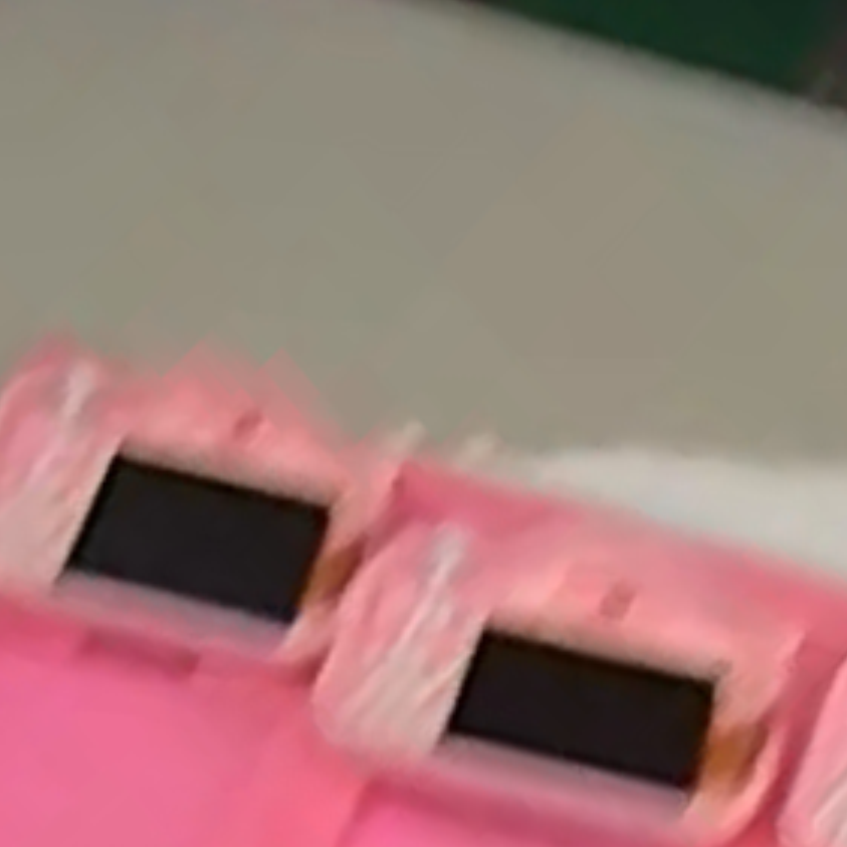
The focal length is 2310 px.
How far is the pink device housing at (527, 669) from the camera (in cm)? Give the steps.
Edge pixels: (337, 608), (787, 737)
Physical size ~ 8.9 cm
Size in pixels = sqrt((787 - 337)**2 + (737 - 608)**2) = 468 px
Distance = focal length * physical size / size in pixels = 2310 * 8.9 / 468 = 43.9 cm
